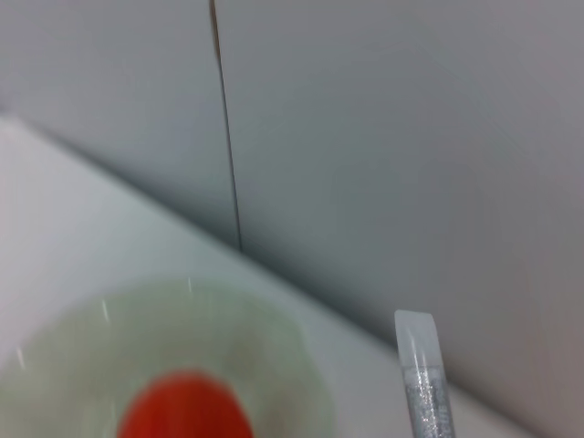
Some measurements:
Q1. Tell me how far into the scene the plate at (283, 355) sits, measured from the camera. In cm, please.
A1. 39.4 cm

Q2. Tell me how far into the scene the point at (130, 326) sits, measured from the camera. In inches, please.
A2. 16.4 in

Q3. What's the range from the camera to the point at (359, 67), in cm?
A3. 35.6 cm

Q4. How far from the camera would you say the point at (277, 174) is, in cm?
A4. 46.5 cm

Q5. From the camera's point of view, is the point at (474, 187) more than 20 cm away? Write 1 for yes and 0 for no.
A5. 1

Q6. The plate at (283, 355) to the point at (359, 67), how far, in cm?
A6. 20.4 cm

